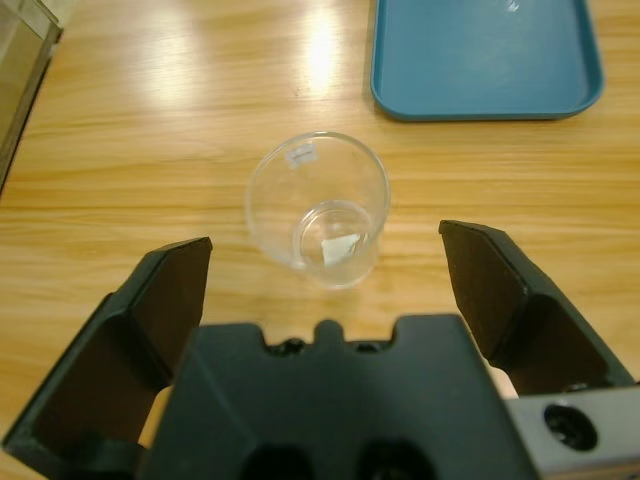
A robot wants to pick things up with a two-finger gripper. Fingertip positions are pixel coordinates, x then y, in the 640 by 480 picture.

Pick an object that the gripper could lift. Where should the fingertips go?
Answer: [[308, 130], [320, 203]]

